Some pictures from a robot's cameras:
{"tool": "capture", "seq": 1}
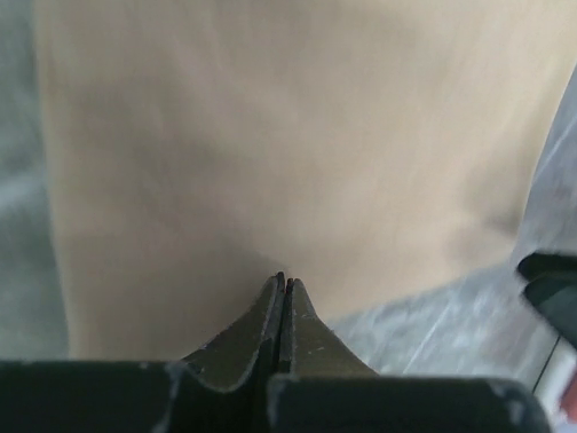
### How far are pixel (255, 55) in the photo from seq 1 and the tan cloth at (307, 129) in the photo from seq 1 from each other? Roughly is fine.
30 mm

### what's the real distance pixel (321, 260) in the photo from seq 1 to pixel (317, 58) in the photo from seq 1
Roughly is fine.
79 mm

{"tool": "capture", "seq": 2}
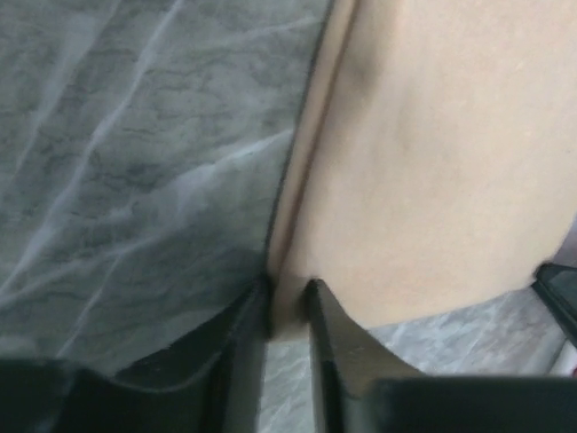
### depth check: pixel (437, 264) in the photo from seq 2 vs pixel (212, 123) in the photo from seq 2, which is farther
pixel (437, 264) in the photo from seq 2

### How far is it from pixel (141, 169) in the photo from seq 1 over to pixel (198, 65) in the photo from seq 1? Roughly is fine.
34 mm

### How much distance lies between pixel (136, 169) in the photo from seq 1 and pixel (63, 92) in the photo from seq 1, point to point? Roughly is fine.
27 mm

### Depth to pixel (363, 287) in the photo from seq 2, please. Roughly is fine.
176 mm

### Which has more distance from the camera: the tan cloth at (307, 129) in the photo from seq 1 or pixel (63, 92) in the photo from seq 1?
the tan cloth at (307, 129) in the photo from seq 1

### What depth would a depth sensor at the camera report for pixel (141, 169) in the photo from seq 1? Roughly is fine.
132 mm

